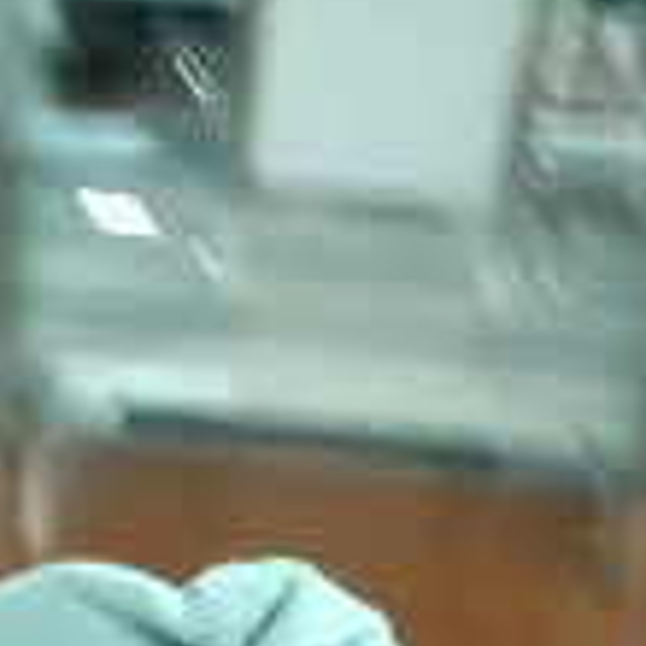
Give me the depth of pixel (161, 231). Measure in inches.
131.4 in.
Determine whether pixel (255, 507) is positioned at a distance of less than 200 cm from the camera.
Nope.
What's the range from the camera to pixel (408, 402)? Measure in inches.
134.9 in.
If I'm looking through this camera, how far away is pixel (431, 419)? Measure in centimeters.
341.0 cm.
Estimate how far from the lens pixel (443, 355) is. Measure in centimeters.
338.6 cm.
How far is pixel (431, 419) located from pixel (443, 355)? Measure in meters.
0.168 m.
